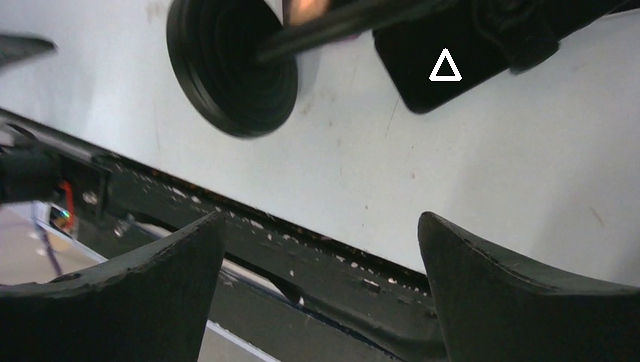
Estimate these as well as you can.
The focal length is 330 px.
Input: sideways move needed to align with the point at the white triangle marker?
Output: 87 mm to the right
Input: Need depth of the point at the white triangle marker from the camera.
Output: 227 mm
